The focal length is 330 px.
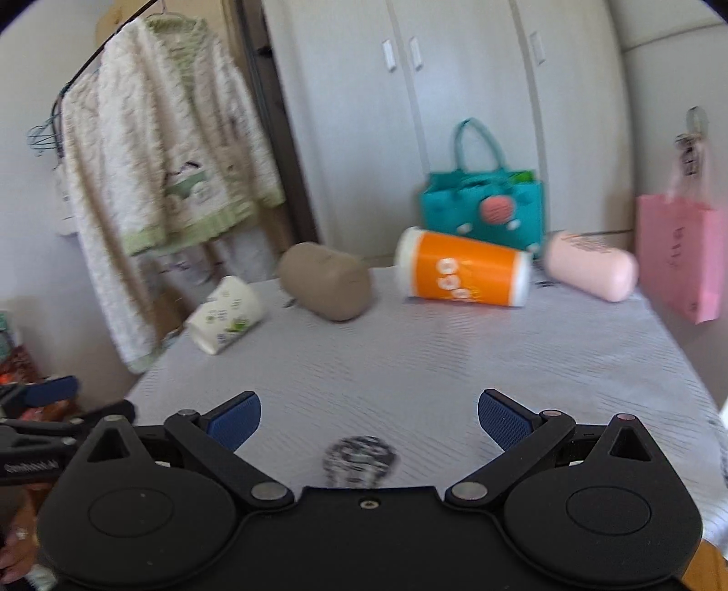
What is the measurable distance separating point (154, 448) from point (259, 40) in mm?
1397

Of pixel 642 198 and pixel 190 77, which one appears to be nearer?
pixel 190 77

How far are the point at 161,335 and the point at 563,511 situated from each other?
1.09m

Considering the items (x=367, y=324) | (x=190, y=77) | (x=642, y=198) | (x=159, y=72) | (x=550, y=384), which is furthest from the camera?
(x=642, y=198)

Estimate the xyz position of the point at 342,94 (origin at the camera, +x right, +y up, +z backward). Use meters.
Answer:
(-0.066, 0.614, -0.786)

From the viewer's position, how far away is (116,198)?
54.4cm

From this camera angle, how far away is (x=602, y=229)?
885mm

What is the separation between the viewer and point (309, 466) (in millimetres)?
221

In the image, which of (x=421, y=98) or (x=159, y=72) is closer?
(x=159, y=72)

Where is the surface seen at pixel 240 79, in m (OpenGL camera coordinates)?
(-0.355, 0.667, -0.725)

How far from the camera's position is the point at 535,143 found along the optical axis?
0.79m

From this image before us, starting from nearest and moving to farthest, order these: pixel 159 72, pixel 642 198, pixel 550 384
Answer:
pixel 550 384 < pixel 159 72 < pixel 642 198

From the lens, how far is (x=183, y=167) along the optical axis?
61.6 cm

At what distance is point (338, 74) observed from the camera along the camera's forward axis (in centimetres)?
75.6

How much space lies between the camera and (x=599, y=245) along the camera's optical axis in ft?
1.01

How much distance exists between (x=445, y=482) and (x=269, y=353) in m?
0.23

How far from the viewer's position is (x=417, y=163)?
2.860ft

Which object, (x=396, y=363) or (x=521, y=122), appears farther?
(x=521, y=122)

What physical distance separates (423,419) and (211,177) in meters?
0.70

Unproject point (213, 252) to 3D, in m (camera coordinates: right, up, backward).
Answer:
(-0.613, 0.260, -1.241)

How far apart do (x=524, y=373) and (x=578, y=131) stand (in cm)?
91.4

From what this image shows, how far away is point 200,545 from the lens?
0.128ft

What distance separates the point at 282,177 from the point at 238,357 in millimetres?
946
